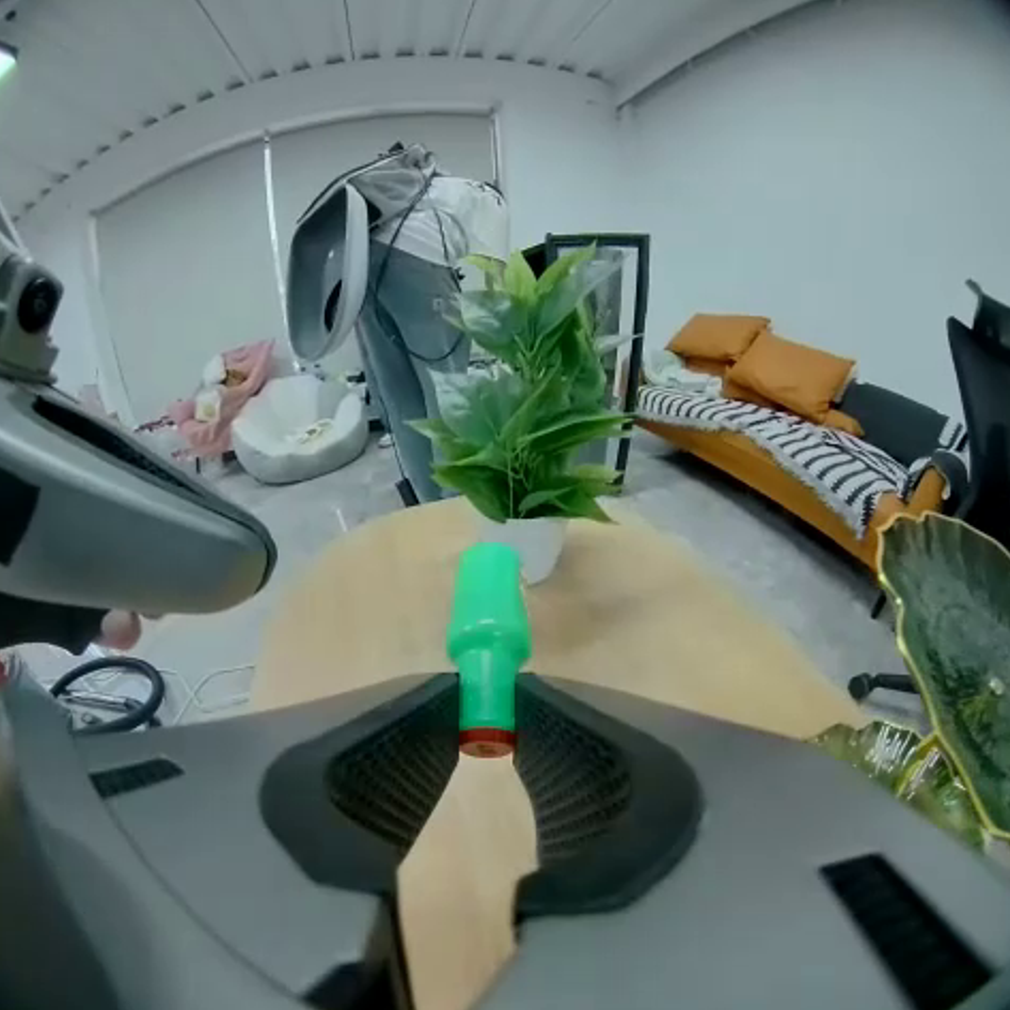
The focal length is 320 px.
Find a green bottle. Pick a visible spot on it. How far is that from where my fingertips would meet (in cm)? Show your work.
Where the fingertips would meet: pixel (468, 672), depth ≈ 10.7 cm
Green bottle: pixel (485, 613), depth ≈ 12.3 cm
Ahead = object depth - fingertip depth = 12.3 - 10.7 = 1.6 cm
Right of the fingertips ≈ 0.6 cm
Down from the fingertips ≈ -1.6 cm
Straight-line distance = √(ahead² + right² + down²) = √(1.6² + 0.6² + (-1.6)²) = 2.3 cm
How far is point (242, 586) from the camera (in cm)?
7.4
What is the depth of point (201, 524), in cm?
6.3
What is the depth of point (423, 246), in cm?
73.9
